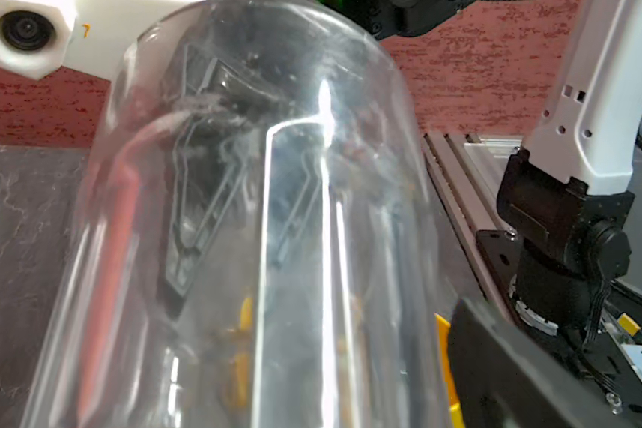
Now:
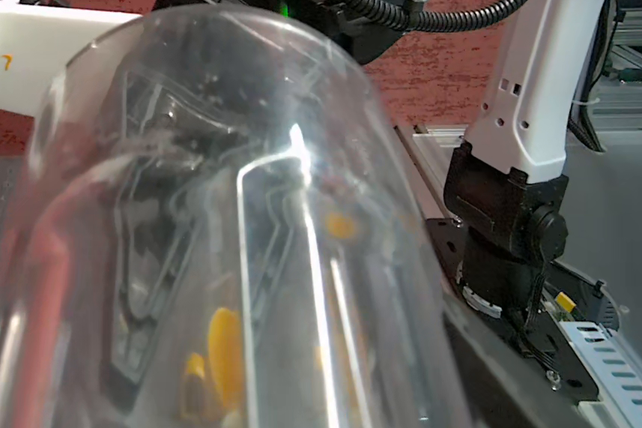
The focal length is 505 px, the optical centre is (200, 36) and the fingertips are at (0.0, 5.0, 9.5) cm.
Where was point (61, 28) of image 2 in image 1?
[133, 3]
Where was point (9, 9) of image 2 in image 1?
out of view
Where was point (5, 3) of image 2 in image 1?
out of view
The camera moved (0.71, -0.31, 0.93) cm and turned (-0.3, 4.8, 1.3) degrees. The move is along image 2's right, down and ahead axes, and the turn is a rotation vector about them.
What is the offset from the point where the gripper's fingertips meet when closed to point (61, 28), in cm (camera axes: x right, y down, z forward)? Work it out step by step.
In image 1: (133, 3)
Lens distortion: small
With the camera's turn undone = (133, 3) rotated by (0.3, -4.8, -1.3) degrees = (89, 2)
Shift in x = 89 - 61 = 28 px
Pixels from centre = 89 - 200 = -111 px
Depth = (focal length * move right - pixels from centre * move ahead) / shift = (505 * 0.71 - (-111) * 0.93) / 28 = (358.55 - (-103.23)) / 28 = 461.78 / 28 = 16.5 cm
Right of the camera = (x - centre x) * depth / focal length = (61 - 200) * 16.5 / 505 = -4.5 cm
Down from the camera = (y - centre y) * depth / focal length = (28 - 36) * 16.5 / 505 = -0.3 cm
Offset = (right, down, depth) - fingertips = (-4.5, -0.3, 16.5) - (0.0, 5.0, 9.5) = (-4.5, -5.3, 7.0) cm
Between the fingers? no
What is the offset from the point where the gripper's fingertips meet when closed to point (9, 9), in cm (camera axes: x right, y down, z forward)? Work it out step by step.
In image 1: out of view, so can't triangulate
Depth by eye ~ 16.4 cm
Right of the camera = (x - centre x) * depth / focal length = (9 - 200) * 16.4 / 505 = -6.2 cm
Down from the camera = (y - centre y) * depth / focal length = (9 - 36) * 16.4 / 505 = -0.9 cm
Offset = (right, down, depth) - fingertips = (-6.2, -0.9, 16.4) - (0.0, 5.0, 9.5) = (-6.2, -5.9, 6.9) cm
Between the fingers? no
